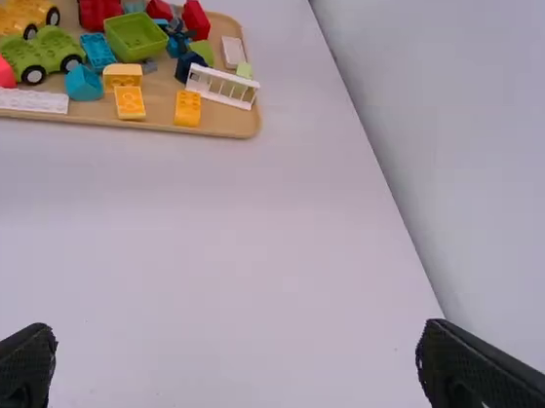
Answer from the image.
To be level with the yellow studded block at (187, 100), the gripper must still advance 0.43 m.
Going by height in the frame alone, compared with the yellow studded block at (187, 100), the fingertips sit lower.
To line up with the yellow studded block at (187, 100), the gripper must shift left.
